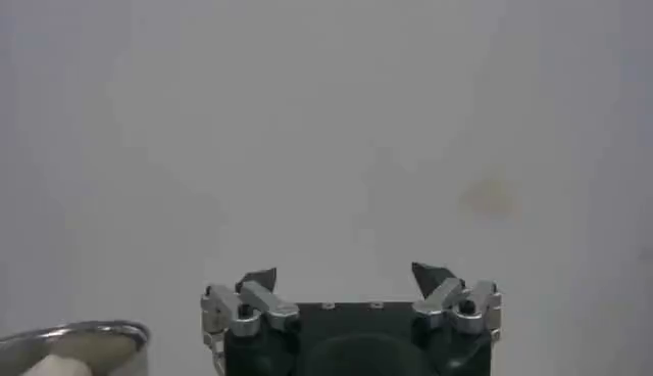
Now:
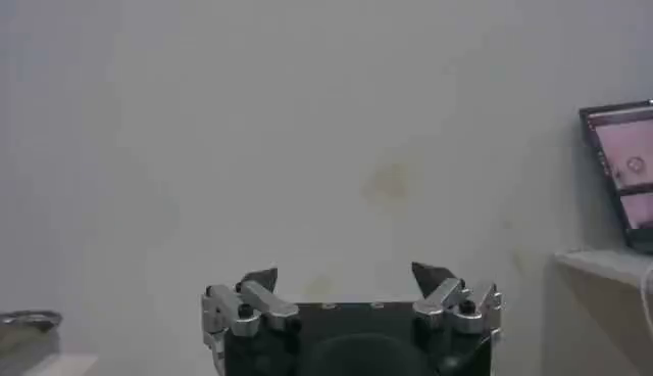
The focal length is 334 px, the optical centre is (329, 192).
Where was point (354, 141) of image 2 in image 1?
[444, 149]
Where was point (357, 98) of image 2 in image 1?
[447, 101]
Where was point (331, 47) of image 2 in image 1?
[416, 46]
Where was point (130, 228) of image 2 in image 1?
[212, 239]
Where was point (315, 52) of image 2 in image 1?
[399, 53]
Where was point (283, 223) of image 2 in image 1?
[363, 239]
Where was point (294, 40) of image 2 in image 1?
[376, 41]
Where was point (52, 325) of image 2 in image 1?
[142, 340]
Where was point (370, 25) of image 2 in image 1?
[463, 17]
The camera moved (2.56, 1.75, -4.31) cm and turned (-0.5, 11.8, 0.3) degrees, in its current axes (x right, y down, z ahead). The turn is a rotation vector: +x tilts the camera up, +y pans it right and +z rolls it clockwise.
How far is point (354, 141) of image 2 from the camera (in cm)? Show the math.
Same point in image 1: (444, 149)
Lens distortion: small
Corrected for the turn = (444, 149) rotated by (0.5, -11.8, -0.3) degrees = (371, 148)
Shift in x = 371 - 354 = 17 px
Pixels from centre = 371 - 329 = 42 px
Depth = (focal length × move right - pixels from centre × move ahead) / shift = (334 × 2.56 - 42 × (-4.31)) / 17 = (855.04 - (-181.02)) / 17 = 1036.06 / 17 = 60.9 cm
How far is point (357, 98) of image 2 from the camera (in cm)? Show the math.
Same point in image 1: (447, 101)
Lens distortion: small
Corrected for the turn = (447, 101) rotated by (0.5, -11.8, -0.3) degrees = (374, 102)
Shift in x = 374 - 357 = 17 px
Pixels from centre = 374 - 329 = 45 px
Depth = (focal length × move right - pixels from centre × move ahead) / shift = (334 × 2.56 - 45 × (-4.31)) / 17 = (855.04 - (-193.95)) / 17 = 1048.99 / 17 = 61.7 cm
